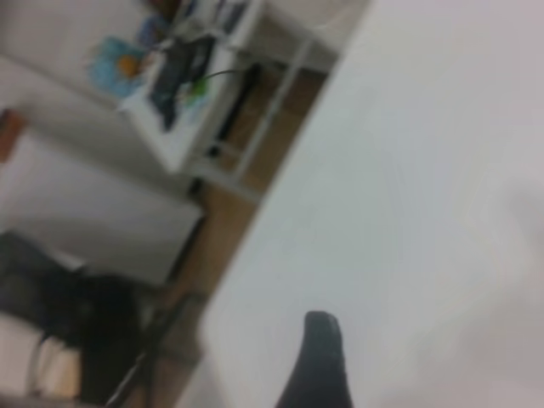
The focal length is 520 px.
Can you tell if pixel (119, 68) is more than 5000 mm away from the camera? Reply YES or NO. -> NO
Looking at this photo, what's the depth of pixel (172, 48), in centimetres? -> 184.4 cm
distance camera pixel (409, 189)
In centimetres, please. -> 45.0 cm
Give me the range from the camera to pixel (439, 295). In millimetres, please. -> 385 mm
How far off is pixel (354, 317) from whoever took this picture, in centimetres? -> 45.0 cm
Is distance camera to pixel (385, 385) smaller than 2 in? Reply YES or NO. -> NO
